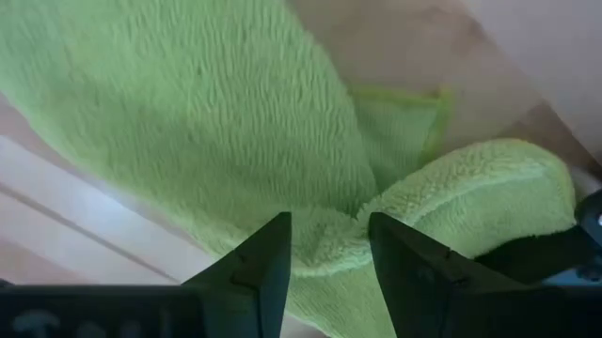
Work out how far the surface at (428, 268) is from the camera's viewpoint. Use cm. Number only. 6.6
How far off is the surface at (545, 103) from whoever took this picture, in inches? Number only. 4.5
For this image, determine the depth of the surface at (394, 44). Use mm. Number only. 110
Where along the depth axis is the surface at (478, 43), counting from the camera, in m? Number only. 0.107
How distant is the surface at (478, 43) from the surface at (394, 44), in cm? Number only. 2.9
